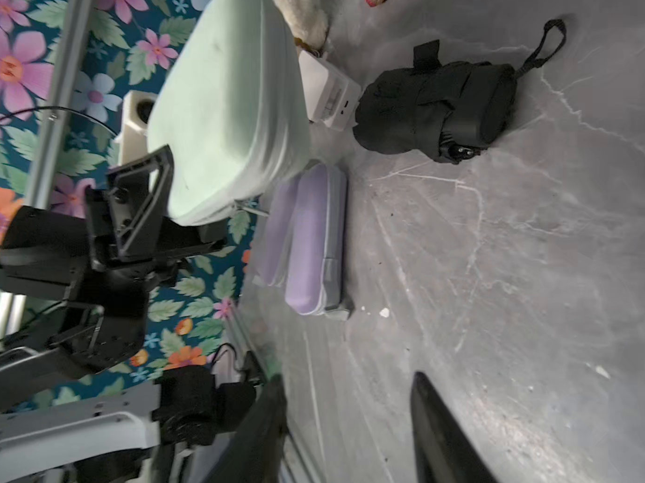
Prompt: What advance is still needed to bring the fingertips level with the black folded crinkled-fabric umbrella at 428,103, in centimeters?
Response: The remaining forward travel before the fingers are even with the black folded crinkled-fabric umbrella at 428,103 is 19.8 centimetres.

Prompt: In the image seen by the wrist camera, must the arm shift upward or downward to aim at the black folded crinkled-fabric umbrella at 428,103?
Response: Per the wrist feed, pointing the jaws at the black folded crinkled-fabric umbrella at 428,103 needs a move up.

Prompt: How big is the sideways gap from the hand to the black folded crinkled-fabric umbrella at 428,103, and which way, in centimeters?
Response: The left-right offset of the black folded crinkled-fabric umbrella at 428,103 with respect to the end effector is 7.0 centimetres to the right.

